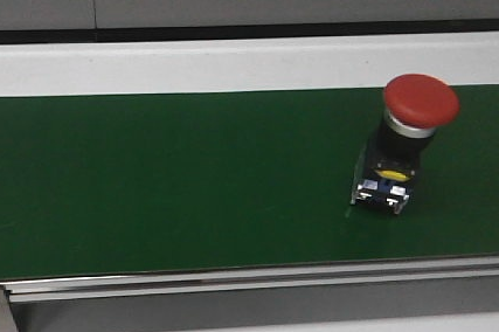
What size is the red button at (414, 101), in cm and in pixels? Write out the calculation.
Actual size ≈ 3.7 cm
Edge pixels: (385, 101), (458, 101)
Size in the image = 458 − 385 = 73 px
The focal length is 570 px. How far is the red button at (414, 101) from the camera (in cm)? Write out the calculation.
Depth = focal length × actual size ÷ size in the image = 570 × 3.7 ÷ 73 = 28.9 cm
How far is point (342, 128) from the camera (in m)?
0.392
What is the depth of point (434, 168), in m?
0.373
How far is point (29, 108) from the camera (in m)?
0.387
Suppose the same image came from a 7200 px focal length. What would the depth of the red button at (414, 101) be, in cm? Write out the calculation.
Depth = focal length × actual size ÷ size in the image = 7200 × 3.7 ÷ 73 = 364.9 cm
